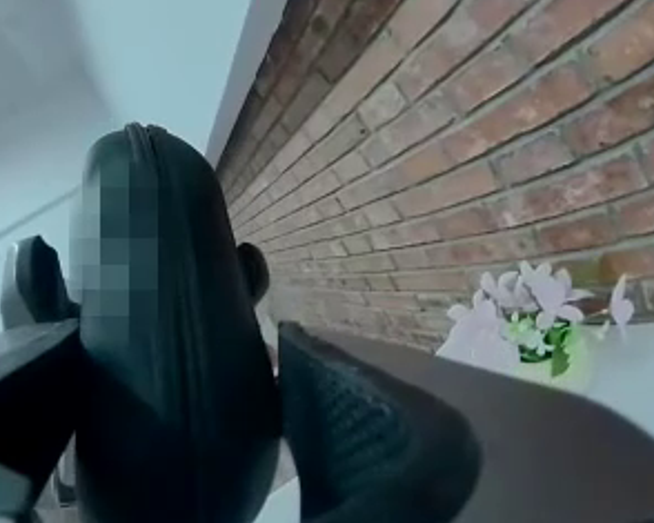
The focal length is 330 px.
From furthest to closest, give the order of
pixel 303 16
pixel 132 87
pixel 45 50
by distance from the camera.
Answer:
pixel 45 50 → pixel 132 87 → pixel 303 16

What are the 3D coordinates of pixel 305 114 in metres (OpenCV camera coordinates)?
(-0.032, -0.316, 0.708)

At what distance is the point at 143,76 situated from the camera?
93.1 cm

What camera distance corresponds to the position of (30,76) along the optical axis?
5.257 ft

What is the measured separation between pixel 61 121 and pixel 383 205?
105.09 inches

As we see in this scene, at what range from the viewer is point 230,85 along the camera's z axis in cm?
59.8

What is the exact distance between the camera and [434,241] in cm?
69.3

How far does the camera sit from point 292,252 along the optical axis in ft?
4.34

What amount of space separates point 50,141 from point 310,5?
259.1 centimetres

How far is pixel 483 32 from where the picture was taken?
0.36 meters

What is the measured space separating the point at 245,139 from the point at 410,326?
2.367 ft

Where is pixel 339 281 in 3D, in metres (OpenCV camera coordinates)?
(0.039, 0.064, 1.160)

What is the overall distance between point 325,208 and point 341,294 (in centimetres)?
38.8

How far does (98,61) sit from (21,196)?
1341 mm

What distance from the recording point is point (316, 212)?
972mm

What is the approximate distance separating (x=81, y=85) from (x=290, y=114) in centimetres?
252.6

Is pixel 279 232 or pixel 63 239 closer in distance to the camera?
pixel 279 232

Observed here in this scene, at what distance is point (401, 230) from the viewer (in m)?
0.75

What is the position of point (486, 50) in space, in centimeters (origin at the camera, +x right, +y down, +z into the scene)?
(21.2, -23.3, 37.3)

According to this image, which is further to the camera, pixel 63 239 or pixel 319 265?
pixel 63 239

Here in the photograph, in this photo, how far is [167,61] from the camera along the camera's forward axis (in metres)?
0.69

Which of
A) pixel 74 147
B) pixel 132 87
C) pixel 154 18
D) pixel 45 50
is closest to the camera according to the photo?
pixel 154 18
